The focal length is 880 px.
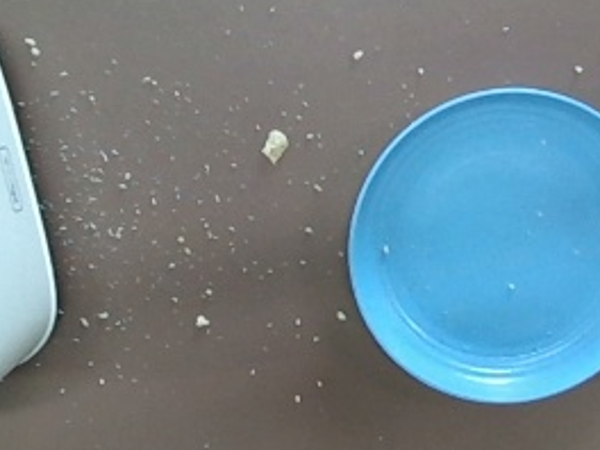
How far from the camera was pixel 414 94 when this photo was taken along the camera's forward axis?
539 mm

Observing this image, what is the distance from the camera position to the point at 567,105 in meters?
0.514

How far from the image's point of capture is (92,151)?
556 mm

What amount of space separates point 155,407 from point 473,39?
0.310 m

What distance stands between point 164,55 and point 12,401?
243 mm

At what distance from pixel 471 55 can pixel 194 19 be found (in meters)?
0.169

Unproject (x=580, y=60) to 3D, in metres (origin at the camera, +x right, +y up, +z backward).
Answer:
(0.174, 0.102, -0.529)

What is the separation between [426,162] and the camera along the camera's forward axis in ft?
1.749

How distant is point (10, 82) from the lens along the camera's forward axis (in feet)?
1.804

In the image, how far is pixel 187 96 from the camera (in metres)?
0.546

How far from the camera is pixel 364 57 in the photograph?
21.12 inches

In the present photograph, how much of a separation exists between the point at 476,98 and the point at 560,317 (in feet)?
0.501

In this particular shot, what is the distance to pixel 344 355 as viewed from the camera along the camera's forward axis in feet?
1.878

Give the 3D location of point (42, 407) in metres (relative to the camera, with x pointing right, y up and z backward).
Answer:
(-0.164, -0.118, -0.588)

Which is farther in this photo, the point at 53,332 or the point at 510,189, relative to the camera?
the point at 53,332

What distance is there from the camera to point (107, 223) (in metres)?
0.564

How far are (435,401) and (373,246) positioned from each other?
11.6 cm

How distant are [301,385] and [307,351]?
0.024 meters

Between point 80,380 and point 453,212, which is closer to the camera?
point 453,212

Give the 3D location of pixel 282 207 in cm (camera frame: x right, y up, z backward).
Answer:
(-0.9, 1.1, -55.6)

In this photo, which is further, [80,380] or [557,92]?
[80,380]
